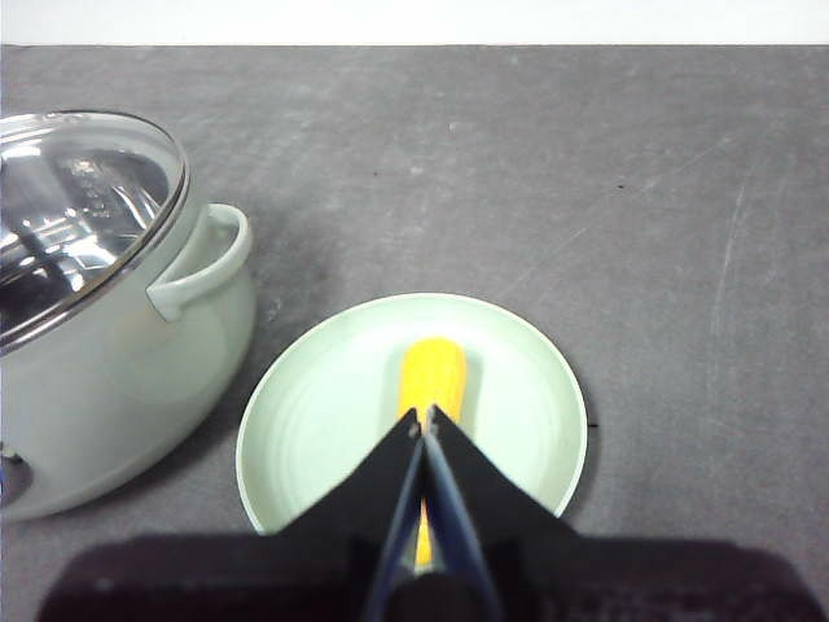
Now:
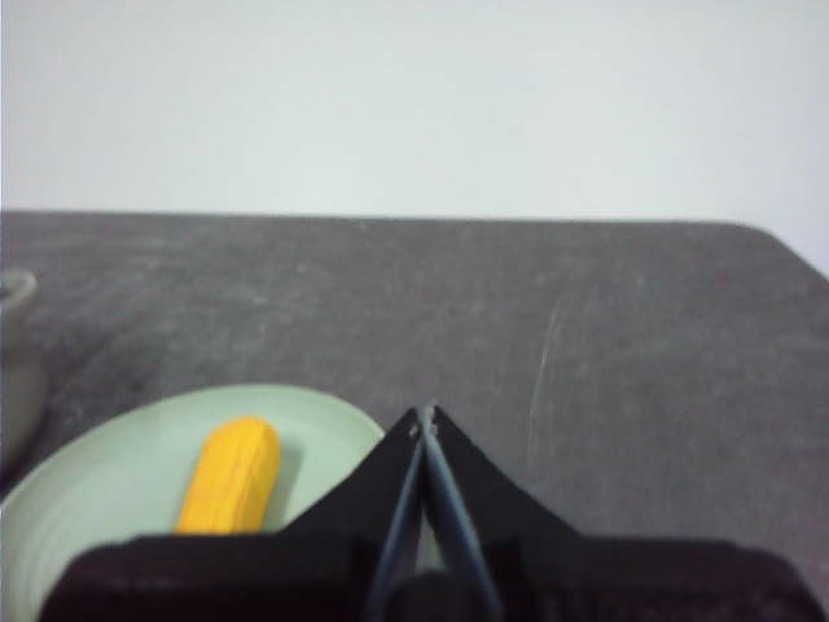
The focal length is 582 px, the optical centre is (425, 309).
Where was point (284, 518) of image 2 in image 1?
[475, 430]
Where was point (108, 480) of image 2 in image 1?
[321, 379]
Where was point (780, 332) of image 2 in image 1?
out of view
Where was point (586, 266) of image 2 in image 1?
[782, 121]
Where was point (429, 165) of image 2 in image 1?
out of view
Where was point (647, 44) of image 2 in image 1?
out of view
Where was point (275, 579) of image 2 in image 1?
on the gripper
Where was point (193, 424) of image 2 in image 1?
[383, 327]
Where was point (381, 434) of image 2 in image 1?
[563, 359]
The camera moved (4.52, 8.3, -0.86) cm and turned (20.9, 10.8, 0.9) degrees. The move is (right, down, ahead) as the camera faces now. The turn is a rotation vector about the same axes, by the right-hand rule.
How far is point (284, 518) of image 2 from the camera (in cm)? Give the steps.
In image 1: (475, 430)
Lens distortion: small
Corrected for the turn = (475, 430) rotated by (-20.9, -10.8, -0.9) degrees = (367, 683)
Disparity in y = 683 − 518 = 165 px
Pixels from centre = 683 − 309 = 374 px
Depth = (focal length × move down − pixels from centre × move ahead) / disparity = (582 × 8.3 − 374 × (-0.86)) / 165 = (4830.6 − (-321.64)) / 165 = 5152.24 / 165 = 31.2 cm
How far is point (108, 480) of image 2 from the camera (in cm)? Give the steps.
In image 1: (321, 379)
Lens distortion: small
Corrected for the turn = (321, 379) rotated by (-20.9, -10.8, -0.9) degrees = (183, 631)
Disparity in y = 631 − 480 = 151 px
Pixels from centre = 631 − 309 = 322 px
Depth = (focal length × move down − pixels from centre × move ahead) / disparity = (582 × 8.3 − 322 × (-0.86)) / 151 = (4830.6 − (-276.92)) / 151 = 5107.52 / 151 = 33.8 cm
